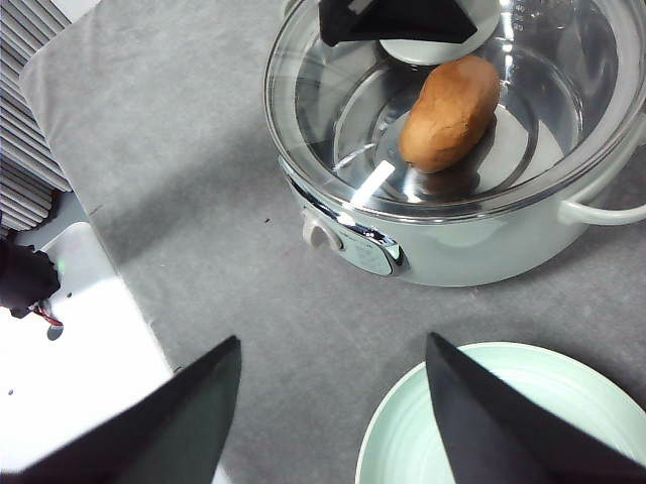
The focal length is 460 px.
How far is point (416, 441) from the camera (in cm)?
33.1
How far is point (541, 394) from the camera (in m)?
0.320
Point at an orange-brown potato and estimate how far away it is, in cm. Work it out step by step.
Position in the image: (449, 112)
Edges: (423, 172), (480, 57)
Size in the image = sqrt((480 - 423)^2 + (172 - 57)^2) = 128 px
Real size ≈ 8.9 cm
Distance from the camera = focal length * real size / size in the image = 460 * 8.9 / 128 = 32.0 cm
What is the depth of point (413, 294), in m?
0.378
